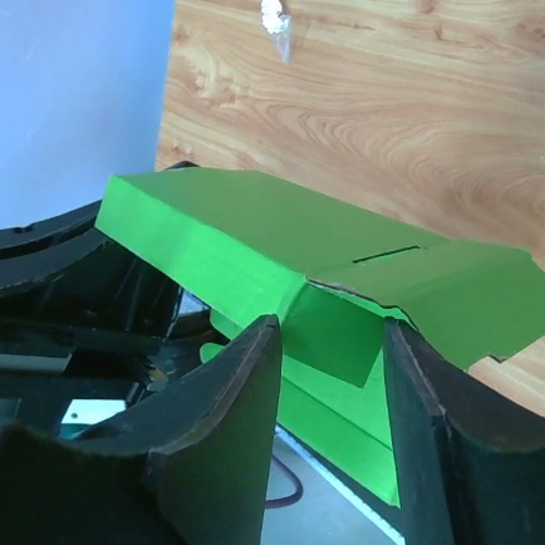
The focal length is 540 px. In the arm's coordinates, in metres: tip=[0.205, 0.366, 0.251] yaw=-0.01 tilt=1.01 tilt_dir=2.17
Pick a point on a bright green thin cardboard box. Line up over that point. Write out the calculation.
Bright green thin cardboard box: pixel (276, 250)
Where the gripper would land: (323, 328)
Offset right in the image ≈ -0.022 m
Offset up in the image ≈ 0.021 m
Image right, in the arm's axes = (cos(yaw), sin(yaw)) = (cos(-0.01), sin(-0.01)) = (1.000, -0.010)
Image up, in the arm's axes = (-sin(yaw), cos(yaw)) = (0.010, 1.000)
Move = offset right × image right + offset up × image up = -0.022 × (1.000, -0.010) + 0.021 × (0.010, 1.000) = (-0.022, 0.021) m
Goal = tip + move = (0.205, 0.366) + (-0.022, 0.021) = (0.183, 0.387) m
Length of the move = √((-0.022)² + 0.021²) = 0.030 m
Lined up before moving (within 0.02 m)? 0.030 ≥ 0.02, so no
